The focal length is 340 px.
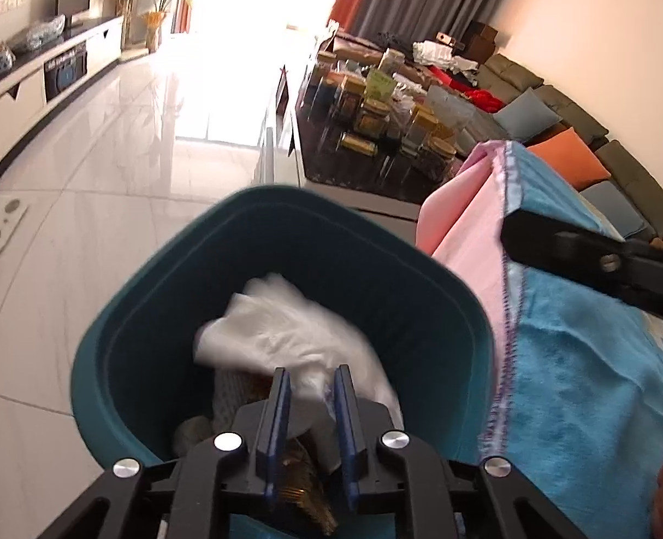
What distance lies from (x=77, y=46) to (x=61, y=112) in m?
0.401

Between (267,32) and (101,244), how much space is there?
3.058 meters

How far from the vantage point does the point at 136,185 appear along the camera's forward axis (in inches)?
40.90

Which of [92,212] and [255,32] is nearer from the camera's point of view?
[92,212]

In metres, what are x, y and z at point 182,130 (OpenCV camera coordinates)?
(-0.689, -0.667, 1.362)

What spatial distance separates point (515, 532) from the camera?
3.9cm

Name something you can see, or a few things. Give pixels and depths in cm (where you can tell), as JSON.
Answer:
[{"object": "crumpled white plastic bag", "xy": [286, 337]}, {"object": "teal bin", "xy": [134, 353]}, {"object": "pale tiled floor", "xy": [35, 277], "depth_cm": 67.2}, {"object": "blue towel", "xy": [581, 376]}, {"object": "pink cloth", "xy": [461, 222]}]

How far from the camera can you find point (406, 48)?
225.4 cm

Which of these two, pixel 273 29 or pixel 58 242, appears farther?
pixel 273 29

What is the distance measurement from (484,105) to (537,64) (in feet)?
2.651

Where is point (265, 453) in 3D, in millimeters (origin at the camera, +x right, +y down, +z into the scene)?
(-14, 41, 66)

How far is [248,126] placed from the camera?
154.9 centimetres

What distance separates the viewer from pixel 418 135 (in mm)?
861

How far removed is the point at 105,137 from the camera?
1.163m

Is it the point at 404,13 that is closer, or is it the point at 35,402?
the point at 35,402

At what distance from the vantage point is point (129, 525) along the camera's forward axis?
0.129 feet

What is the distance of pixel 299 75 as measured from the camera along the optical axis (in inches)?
46.40

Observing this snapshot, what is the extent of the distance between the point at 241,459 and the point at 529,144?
88.92 inches
